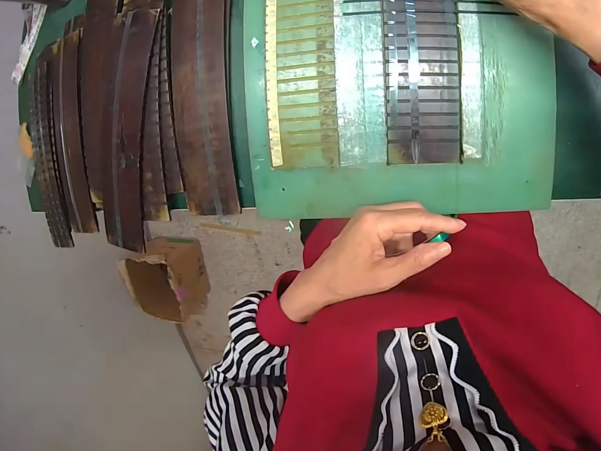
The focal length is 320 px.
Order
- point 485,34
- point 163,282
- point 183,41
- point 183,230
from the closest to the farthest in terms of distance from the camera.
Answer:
point 485,34, point 183,41, point 163,282, point 183,230

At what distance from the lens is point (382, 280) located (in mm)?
244

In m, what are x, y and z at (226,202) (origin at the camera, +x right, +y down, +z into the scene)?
(-0.076, -0.022, 0.323)

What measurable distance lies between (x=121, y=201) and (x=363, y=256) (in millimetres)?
278

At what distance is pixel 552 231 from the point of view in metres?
0.920

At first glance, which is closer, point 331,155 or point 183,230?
point 331,155

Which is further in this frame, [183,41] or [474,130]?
[183,41]

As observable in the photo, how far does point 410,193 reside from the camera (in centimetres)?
28.4

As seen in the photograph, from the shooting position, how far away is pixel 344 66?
257mm

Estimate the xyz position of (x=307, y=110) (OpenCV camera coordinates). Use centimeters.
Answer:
(0.3, -10.1, 27.4)

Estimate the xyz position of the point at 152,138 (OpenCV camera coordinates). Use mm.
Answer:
(-160, -85, 306)

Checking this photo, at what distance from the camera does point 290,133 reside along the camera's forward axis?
0.286m

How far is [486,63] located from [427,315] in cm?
22.0

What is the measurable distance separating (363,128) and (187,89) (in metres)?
0.180

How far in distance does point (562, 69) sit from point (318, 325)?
33.1 cm

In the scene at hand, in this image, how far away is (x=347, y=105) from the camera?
0.268 m

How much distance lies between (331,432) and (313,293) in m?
0.122

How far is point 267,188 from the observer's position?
31.2cm

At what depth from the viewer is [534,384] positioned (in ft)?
0.436

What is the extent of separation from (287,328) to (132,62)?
30.7 centimetres

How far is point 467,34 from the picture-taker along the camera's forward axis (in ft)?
0.714

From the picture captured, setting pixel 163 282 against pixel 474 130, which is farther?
pixel 163 282

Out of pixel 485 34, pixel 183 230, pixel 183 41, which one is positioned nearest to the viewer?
pixel 485 34
